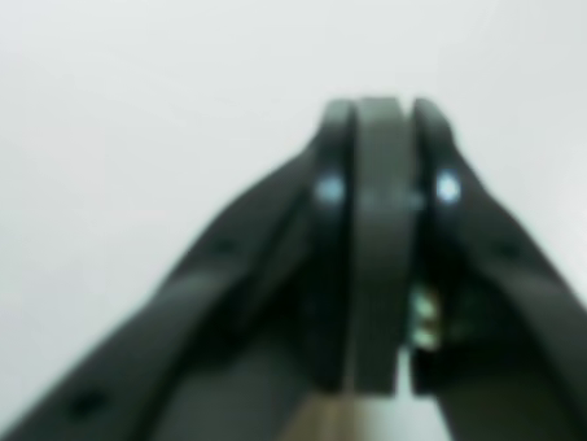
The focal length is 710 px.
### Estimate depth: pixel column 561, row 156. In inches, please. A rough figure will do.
About 6 in.

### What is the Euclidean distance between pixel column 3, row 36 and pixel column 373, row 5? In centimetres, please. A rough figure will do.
7 cm

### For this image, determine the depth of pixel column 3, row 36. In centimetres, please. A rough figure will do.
That's 13 cm.

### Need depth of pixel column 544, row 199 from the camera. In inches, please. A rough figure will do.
6 in, roughly.

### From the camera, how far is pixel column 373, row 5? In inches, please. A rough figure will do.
It's about 6 in away.

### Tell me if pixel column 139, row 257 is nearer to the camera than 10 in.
Yes.

